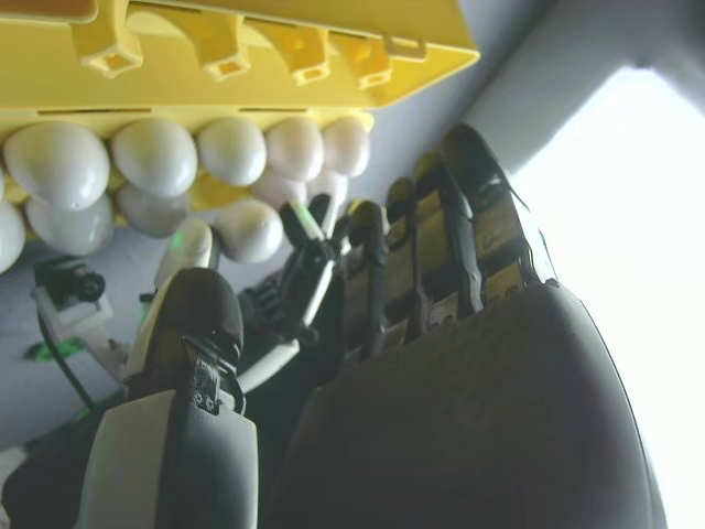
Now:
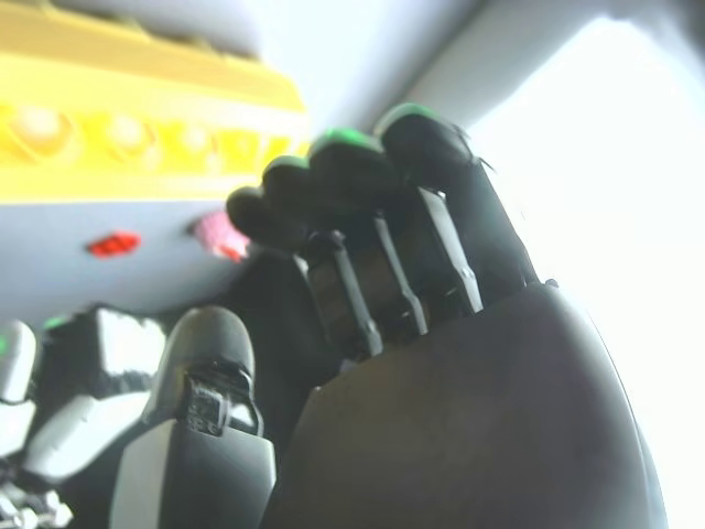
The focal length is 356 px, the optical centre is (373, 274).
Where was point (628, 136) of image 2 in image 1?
[670, 170]
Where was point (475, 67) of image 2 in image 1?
[509, 115]
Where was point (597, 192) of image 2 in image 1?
[647, 222]
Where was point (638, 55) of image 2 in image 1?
[669, 97]
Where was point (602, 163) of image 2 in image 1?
[647, 196]
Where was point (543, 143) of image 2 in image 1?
[585, 180]
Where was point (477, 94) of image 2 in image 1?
[514, 139]
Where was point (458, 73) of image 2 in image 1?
[493, 121]
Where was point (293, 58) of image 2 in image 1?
hidden
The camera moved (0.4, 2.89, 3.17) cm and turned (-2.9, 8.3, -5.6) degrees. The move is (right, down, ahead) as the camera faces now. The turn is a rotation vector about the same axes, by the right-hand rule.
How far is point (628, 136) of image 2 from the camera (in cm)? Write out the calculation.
Match in image 1: (670, 170)
Lens distortion: small
With the camera's turn undone = (670, 170) rotated by (2.9, -8.3, 5.6) degrees = (603, 187)
Shift in y = 187 − 136 = 51 px
Pixels from centre = 187 − 274 = -87 px
Depth = (focal length × move down − pixels from centre × move ahead) ÷ shift = (356 × 2.89 − (-87) × 3.17) ÷ 51 = (1028.84 − (-275.79)) ÷ 51 = 1304.63 ÷ 51 = 25.6 cm
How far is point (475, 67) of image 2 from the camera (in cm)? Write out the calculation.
Match in image 1: (509, 115)
Lens distortion: small
With the camera's turn undone = (509, 115) rotated by (2.9, -8.3, 5.6) degrees = (470, 112)
Shift in y = 112 − 67 = 45 px
Pixels from centre = 112 − 274 = -162 px
Depth = (focal length × move down − pixels from centre × move ahead) ÷ shift = (356 × 2.89 − (-162) × 3.17) ÷ 45 = (1028.84 − (-513.54)) ÷ 45 = 1542.38 ÷ 45 = 34.3 cm
